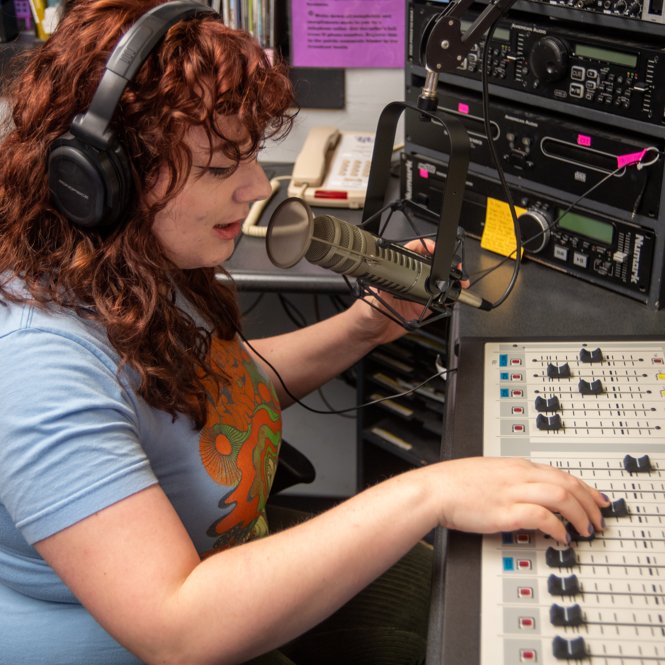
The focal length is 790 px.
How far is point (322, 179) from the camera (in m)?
1.556
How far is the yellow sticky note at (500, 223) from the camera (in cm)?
124.5
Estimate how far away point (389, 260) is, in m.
0.859
